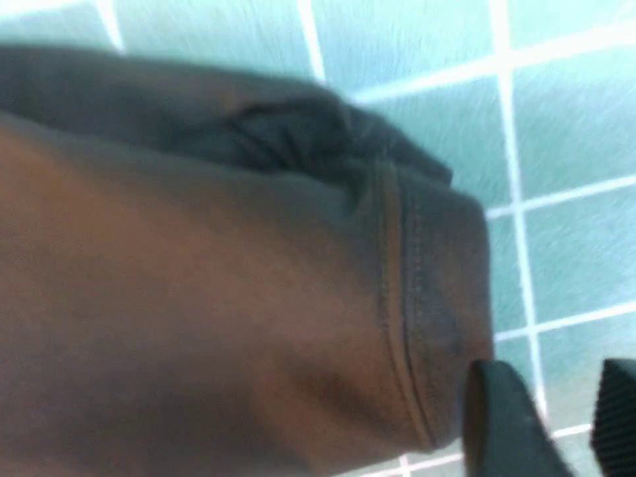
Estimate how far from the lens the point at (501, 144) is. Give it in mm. 167 millimetres or so.
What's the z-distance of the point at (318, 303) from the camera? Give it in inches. Looks like 6.4 inches.
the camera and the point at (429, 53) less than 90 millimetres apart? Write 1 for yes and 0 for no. 0
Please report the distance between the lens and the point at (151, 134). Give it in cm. 16.2 centimetres.
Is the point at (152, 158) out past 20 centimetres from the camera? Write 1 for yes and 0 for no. 0
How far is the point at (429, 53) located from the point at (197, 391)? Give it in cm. Around 11.3 centimetres.
